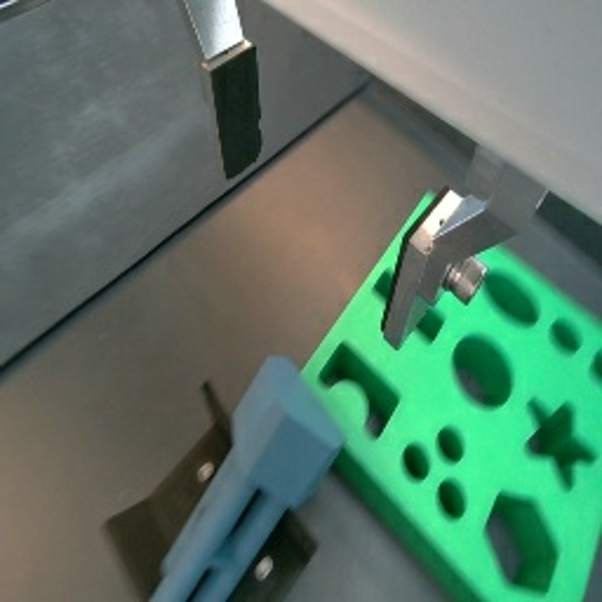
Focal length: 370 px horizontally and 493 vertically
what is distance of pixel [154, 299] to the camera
approximately 0.390 metres
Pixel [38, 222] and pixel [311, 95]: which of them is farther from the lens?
pixel [311, 95]
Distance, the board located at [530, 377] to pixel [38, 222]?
approximately 0.470 metres
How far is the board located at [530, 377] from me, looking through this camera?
approximately 0.319 metres
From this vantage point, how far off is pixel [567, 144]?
approximately 0.064 metres
